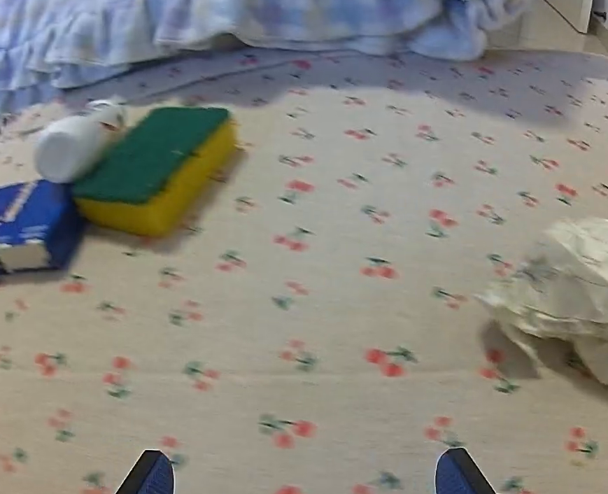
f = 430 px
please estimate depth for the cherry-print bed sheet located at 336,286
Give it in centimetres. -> Approximately 18.0 cm.
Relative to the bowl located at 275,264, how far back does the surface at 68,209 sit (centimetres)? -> I'd need a view that shows the bowl, and this one doesn't.
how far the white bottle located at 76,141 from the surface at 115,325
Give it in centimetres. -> Approximately 10.1 cm.
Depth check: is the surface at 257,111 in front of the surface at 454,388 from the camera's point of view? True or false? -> False.
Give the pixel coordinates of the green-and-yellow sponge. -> 155,173
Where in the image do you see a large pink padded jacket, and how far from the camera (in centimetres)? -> The camera can't see the large pink padded jacket from here.
